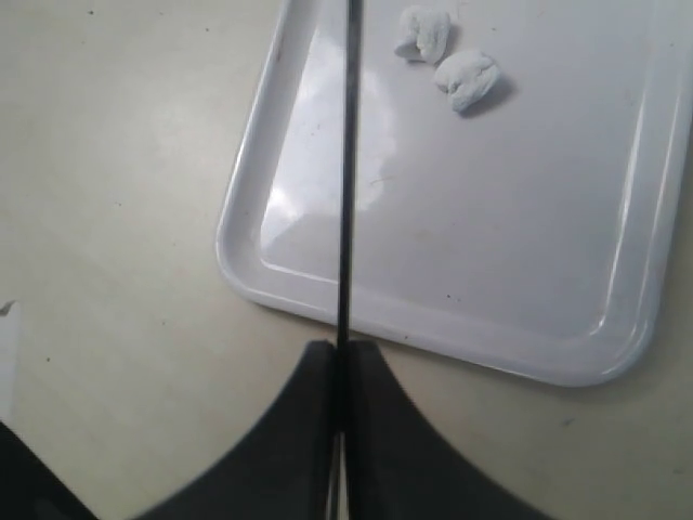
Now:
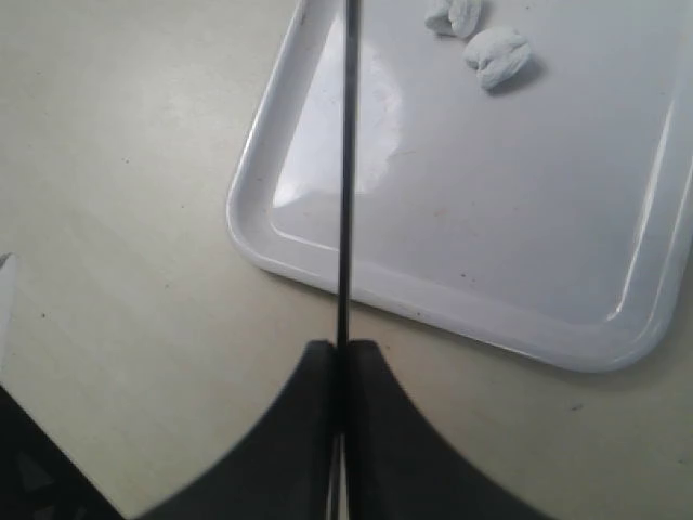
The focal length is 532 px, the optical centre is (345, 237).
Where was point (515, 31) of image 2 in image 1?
[483, 53]
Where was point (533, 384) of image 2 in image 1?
[523, 401]
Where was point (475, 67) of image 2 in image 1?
[446, 91]
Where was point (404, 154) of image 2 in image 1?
[383, 180]
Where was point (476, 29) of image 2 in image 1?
[445, 54]
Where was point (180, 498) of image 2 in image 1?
on the gripper
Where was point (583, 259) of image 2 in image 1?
[564, 273]
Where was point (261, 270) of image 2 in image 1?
[252, 303]
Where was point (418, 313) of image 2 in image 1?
[406, 337]
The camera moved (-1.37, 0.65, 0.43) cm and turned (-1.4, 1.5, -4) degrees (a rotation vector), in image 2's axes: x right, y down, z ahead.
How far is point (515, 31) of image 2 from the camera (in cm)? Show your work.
In image 1: (483, 53)
Lens distortion: small
With the camera's turn undone = (483, 53) rotated by (1.4, -1.5, 4) degrees = (482, 49)
Shift in x = 482 - 515 = -33 px
Pixels from centre = 482 - 345 = 137 px
Depth = (focal length * move right - pixels from centre * move ahead) / shift = (532 * (-1.37) - 137 * 0.43) / (-33) = (-728.84 - 58.91) / (-33) = -787.75 / (-33) = 23.9 cm
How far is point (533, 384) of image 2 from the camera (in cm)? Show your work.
In image 1: (523, 401)
Lens distortion: small
With the camera's turn undone = (523, 401) rotated by (1.4, -1.5, 4) degrees = (495, 397)
Shift in x = 495 - 533 = -38 px
Pixels from centre = 495 - 345 = 150 px
Depth = (focal length * move right - pixels from centre * move ahead) / shift = (532 * (-1.37) - 150 * 0.43) / (-38) = (-728.84 - 64.5) / (-38) = -793.34 / (-38) = 20.9 cm
